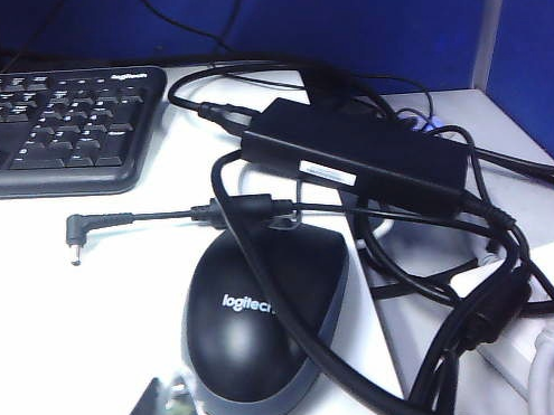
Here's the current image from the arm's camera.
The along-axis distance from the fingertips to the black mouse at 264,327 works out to 7 centimeters.
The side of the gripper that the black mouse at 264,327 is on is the right.
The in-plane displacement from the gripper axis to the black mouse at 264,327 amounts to 3 centimeters right and 6 centimeters down.
